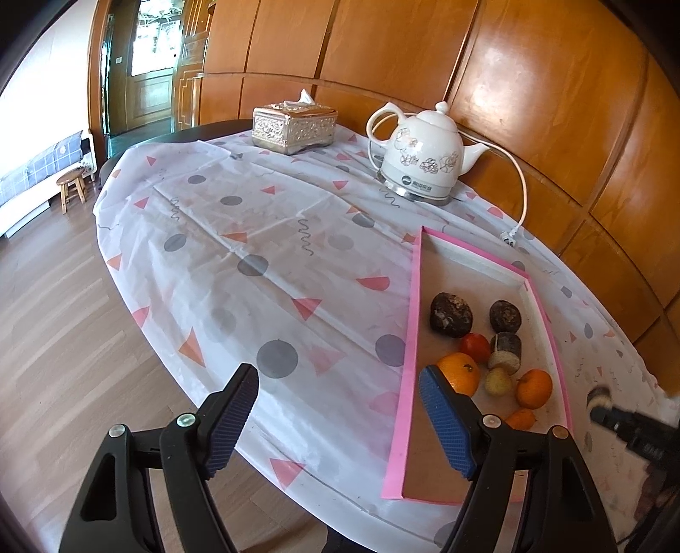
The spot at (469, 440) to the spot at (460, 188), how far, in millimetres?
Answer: 568 millimetres
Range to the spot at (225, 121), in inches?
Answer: 24.7 inches
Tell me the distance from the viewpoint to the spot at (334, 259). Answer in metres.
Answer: 0.280 metres
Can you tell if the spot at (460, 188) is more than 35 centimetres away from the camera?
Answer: Yep
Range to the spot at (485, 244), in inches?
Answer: 14.1 inches
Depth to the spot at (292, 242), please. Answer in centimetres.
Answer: 28.5 centimetres
